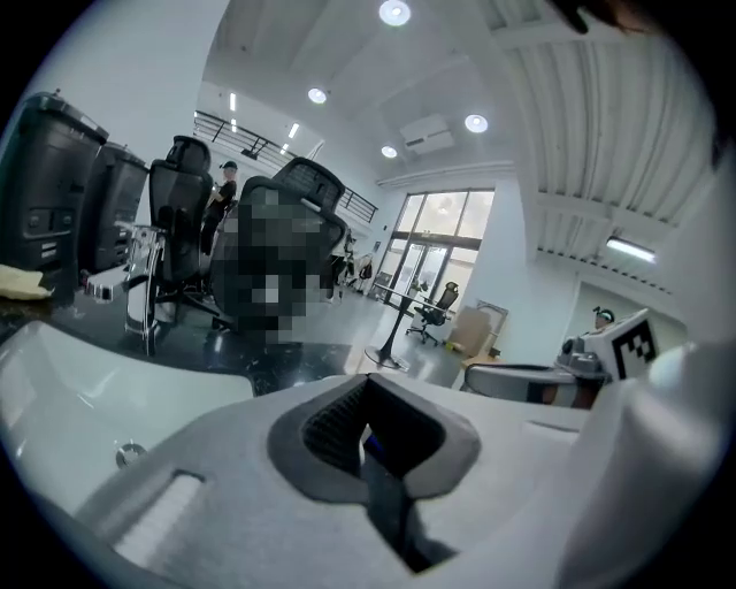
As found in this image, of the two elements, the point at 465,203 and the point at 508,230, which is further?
the point at 465,203

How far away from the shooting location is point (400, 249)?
5.80 m

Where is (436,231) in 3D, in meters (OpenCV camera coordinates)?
(2.119, -1.842, 4.996)

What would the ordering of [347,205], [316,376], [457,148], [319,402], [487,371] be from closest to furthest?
[319,402]
[487,371]
[316,376]
[457,148]
[347,205]

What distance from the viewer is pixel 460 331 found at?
3.55 metres

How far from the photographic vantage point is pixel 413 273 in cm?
528.5

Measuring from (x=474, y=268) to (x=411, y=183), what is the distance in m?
3.89

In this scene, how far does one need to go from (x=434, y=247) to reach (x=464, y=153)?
3.06m

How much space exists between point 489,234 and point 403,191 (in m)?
3.83

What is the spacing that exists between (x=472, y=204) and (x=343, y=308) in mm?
4645

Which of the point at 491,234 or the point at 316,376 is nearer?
the point at 316,376

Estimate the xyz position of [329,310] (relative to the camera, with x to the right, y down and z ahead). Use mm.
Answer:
(-632, 309, 2809)

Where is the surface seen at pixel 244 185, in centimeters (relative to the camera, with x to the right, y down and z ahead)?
(-46.7, -40.0, 51.5)

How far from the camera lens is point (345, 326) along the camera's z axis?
7.834 ft

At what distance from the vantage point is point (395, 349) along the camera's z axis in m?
2.35

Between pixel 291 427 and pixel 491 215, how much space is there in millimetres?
5152

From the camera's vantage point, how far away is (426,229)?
5281mm

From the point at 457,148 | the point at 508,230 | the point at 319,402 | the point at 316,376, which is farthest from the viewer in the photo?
the point at 457,148

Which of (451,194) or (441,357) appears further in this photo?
(451,194)

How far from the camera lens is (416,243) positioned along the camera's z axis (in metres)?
5.42

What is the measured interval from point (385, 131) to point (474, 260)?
462.6cm

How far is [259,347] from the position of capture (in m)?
0.31

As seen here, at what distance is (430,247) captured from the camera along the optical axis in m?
5.05
